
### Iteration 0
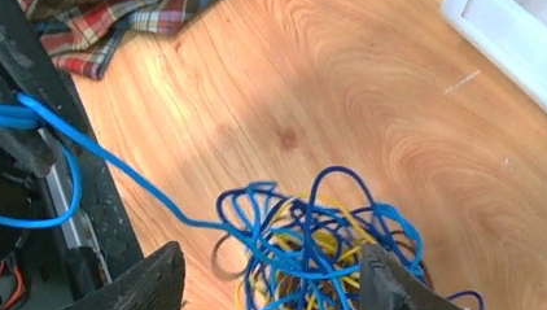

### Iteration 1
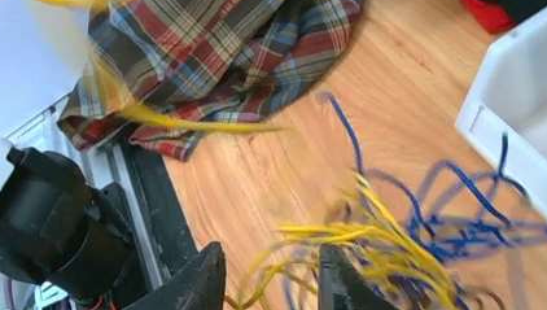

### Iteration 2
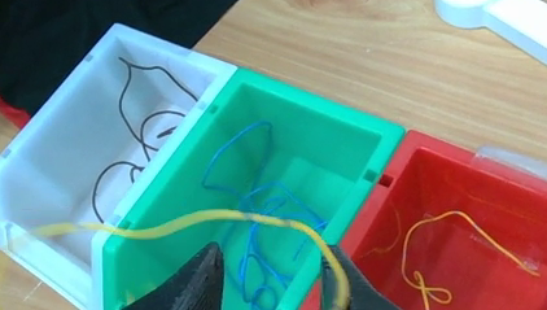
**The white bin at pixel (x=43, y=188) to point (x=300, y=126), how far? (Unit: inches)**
roughly 7.8 in

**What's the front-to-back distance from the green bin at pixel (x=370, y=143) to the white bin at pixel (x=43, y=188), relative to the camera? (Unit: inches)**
roughly 3.5 in

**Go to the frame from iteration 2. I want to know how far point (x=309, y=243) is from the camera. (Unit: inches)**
roughly 14.5 in

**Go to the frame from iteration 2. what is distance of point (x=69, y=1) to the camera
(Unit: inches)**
roughly 20.9 in

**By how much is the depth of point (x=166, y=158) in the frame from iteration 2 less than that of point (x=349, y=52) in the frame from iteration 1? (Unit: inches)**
7.8 in

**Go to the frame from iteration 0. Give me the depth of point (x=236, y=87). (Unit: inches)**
roughly 14.7 in

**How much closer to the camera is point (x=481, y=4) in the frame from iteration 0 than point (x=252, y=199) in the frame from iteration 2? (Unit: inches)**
5.1 in

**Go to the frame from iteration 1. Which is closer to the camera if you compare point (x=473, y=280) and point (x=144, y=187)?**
point (x=473, y=280)

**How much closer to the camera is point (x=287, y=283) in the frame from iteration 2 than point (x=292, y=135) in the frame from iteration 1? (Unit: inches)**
5.8 in

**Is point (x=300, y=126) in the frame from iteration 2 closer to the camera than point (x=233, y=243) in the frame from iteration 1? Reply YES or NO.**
YES

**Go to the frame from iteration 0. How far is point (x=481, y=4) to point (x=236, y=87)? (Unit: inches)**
roughly 6.5 in

